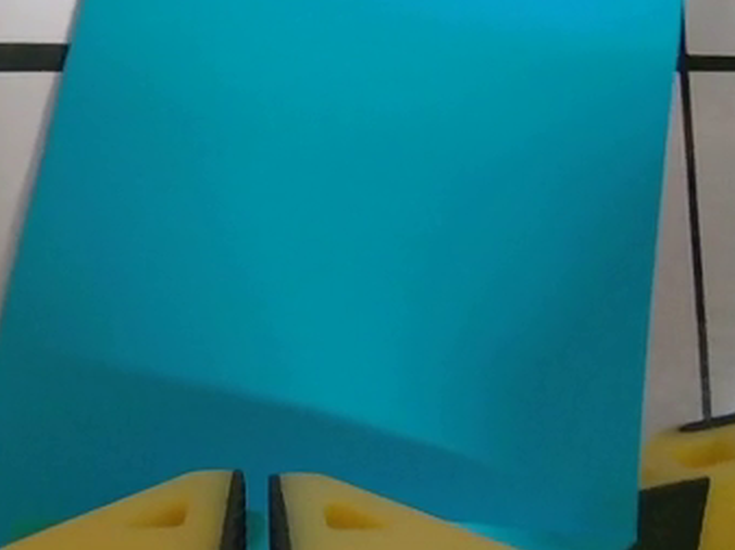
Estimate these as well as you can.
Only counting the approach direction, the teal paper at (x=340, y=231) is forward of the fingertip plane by 4.5 cm.
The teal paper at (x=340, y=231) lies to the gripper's right.
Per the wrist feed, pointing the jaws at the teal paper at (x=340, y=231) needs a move up.
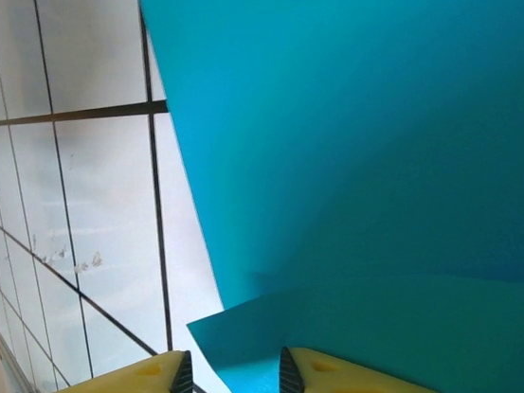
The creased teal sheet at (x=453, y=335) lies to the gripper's right.
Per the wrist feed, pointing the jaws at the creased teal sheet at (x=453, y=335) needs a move up.
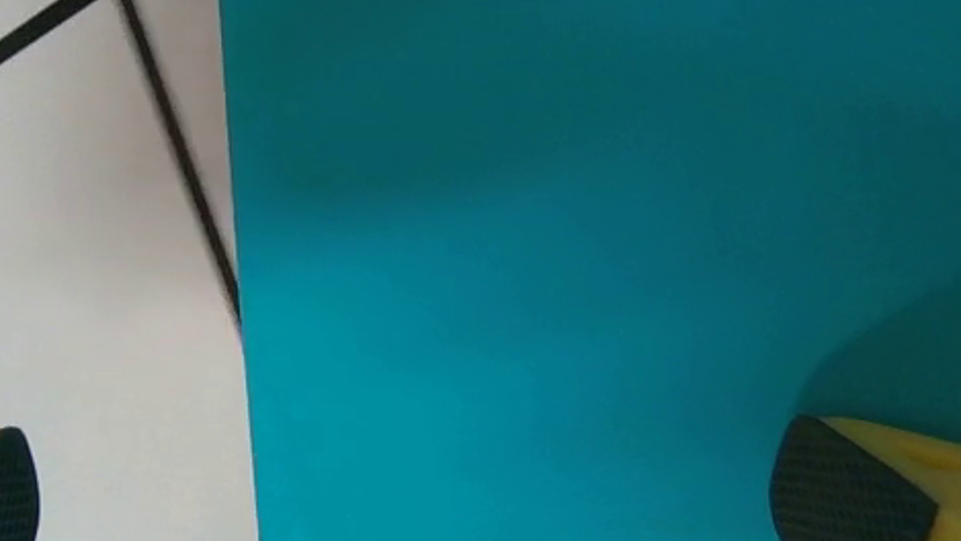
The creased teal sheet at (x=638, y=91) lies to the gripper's right.
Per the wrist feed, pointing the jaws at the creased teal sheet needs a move up.
